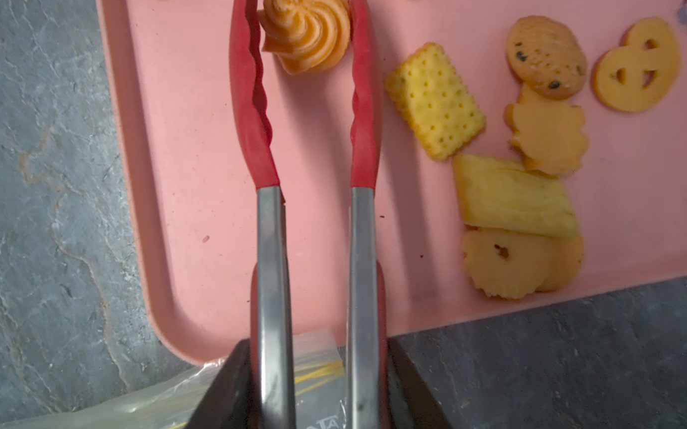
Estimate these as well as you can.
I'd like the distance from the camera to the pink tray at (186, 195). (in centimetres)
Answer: Roughly 15.5 centimetres.
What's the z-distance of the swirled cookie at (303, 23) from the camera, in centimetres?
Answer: Roughly 13.3 centimetres.
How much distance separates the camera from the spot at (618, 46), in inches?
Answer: Roughly 7.1 inches.
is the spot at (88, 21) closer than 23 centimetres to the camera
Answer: Yes.
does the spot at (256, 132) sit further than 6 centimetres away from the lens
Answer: Yes.
